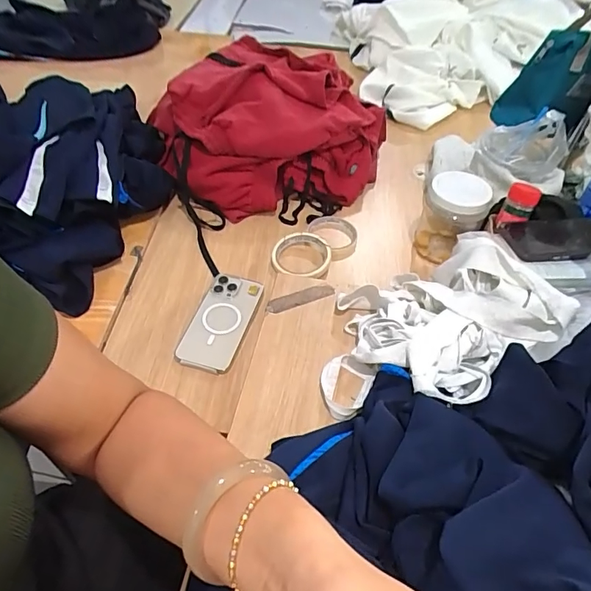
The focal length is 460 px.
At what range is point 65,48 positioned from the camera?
1134mm

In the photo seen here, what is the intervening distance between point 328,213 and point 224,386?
0.39 meters

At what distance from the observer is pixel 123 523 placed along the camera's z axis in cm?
44.9

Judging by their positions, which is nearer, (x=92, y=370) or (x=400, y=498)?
(x=92, y=370)

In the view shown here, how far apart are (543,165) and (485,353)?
367 millimetres

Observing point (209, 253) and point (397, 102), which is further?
point (397, 102)

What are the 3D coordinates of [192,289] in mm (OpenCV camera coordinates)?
(-155, -8, 688)

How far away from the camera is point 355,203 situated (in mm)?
865

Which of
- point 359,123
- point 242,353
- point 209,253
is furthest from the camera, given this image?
point 359,123

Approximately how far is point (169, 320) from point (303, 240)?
0.26m

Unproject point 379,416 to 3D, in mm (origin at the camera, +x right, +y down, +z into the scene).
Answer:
(82, 118, 449)

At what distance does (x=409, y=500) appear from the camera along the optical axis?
1.235ft

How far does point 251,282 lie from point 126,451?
40.1 centimetres

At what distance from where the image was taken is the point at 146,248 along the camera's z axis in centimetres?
74.9

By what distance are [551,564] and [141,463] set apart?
0.29 m

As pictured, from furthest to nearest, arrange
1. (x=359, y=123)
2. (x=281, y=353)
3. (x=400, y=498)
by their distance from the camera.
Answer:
(x=359, y=123), (x=281, y=353), (x=400, y=498)

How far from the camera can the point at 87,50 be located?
1.14m

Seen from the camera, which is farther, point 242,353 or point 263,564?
point 242,353

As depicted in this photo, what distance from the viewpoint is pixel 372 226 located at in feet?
2.71

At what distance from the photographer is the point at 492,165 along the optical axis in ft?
2.38

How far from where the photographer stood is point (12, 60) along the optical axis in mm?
1068

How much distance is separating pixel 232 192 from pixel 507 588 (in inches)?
25.67

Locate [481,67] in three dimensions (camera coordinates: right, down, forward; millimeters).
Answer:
(475, -583, 1174)
